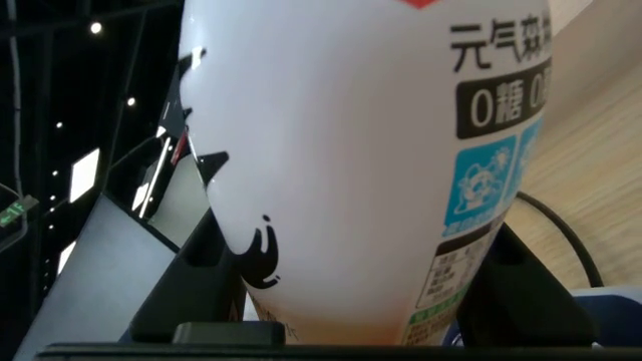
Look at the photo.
Which of the spot at x=583, y=21 and the spot at x=208, y=272 is at the front, depth-wise?
The spot at x=208, y=272
Which of the spot at x=86, y=309 and the spot at x=203, y=299 is at the front, depth-wise?
The spot at x=203, y=299
Which of the spot at x=212, y=242 and the spot at x=604, y=145 is at the front, depth-wise?
The spot at x=212, y=242
If you measured straight from the spot at x=618, y=152 to the spot at x=604, y=145 with a ruler, what would you get?
0.014 m
What depth would a depth sensor at the camera report for the spot at x=618, y=152?
0.212 m
